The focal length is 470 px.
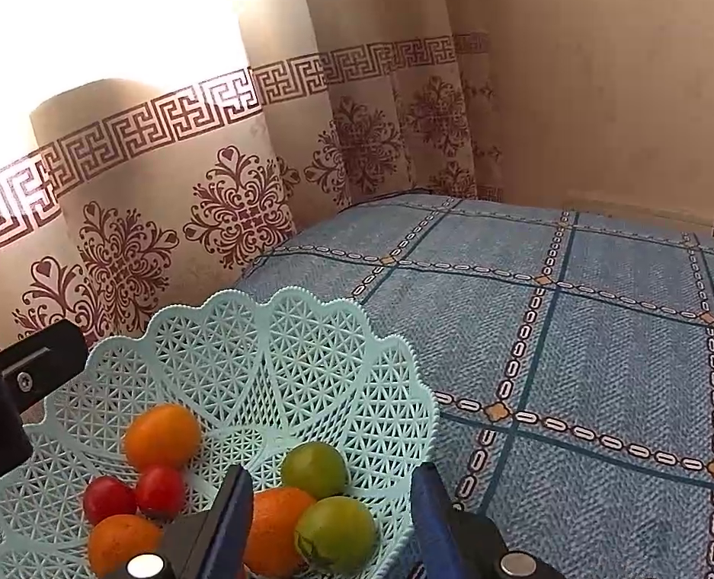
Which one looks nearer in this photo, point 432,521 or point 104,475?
point 432,521

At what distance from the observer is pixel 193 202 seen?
0.448 metres

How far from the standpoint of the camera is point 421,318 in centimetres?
30.9

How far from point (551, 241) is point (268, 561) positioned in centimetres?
33.6

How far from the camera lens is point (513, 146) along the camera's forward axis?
112.8cm

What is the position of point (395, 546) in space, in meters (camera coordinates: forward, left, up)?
(0.129, -0.013, -0.078)

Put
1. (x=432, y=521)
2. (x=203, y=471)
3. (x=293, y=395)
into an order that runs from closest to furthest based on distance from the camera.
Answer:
1. (x=432, y=521)
2. (x=203, y=471)
3. (x=293, y=395)

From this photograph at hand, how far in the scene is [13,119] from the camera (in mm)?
231

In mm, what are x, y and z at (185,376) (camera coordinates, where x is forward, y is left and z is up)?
(268, 104, -51)

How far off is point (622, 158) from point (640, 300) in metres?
0.897

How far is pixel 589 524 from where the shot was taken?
16.9 cm

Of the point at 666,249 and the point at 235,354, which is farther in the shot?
the point at 666,249

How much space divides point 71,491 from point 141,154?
331mm

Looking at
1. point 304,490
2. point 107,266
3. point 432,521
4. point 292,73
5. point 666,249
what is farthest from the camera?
point 292,73

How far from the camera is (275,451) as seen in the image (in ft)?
0.766

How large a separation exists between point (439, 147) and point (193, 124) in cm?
51.1

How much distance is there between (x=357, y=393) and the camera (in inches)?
9.03

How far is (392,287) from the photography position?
347 mm

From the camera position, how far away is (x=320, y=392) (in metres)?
0.246

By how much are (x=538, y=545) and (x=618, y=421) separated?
0.284ft

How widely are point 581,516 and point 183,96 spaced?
44.1cm

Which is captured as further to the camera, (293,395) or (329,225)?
(329,225)

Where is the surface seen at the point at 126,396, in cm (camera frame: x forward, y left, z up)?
(25.2, 13.8, -6.1)
